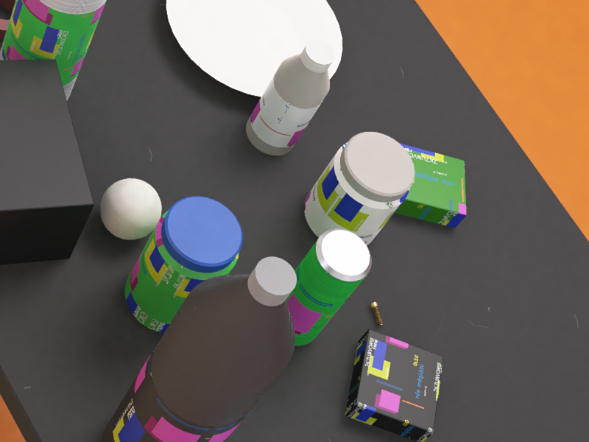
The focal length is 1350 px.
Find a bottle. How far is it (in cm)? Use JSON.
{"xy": [291, 99], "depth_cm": 131.4}
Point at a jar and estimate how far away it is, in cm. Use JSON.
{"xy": [182, 258], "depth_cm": 113.2}
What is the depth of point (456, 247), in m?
1.41
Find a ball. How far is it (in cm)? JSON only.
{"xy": [130, 208], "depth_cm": 122.5}
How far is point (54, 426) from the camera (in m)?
1.15
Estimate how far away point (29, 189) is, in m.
1.14
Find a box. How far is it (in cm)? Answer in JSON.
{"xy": [436, 188], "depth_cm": 140.5}
